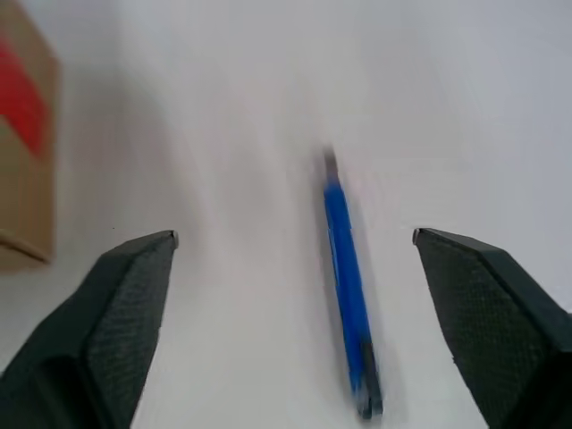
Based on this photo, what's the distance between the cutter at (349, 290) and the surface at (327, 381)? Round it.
5 cm

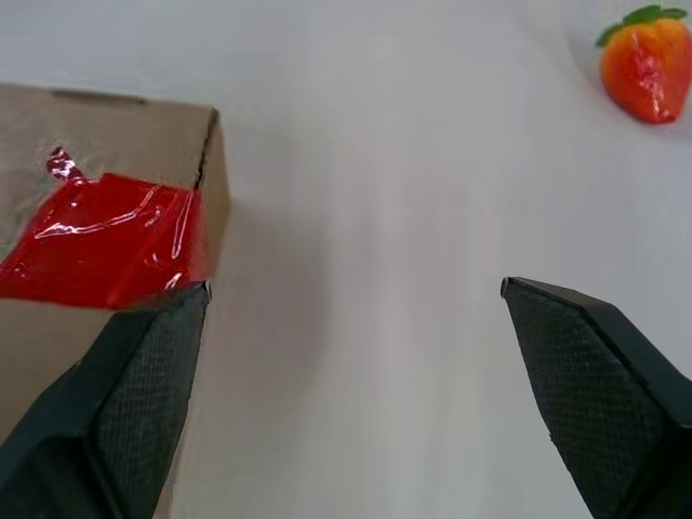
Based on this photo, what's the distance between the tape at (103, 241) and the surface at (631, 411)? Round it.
13 cm

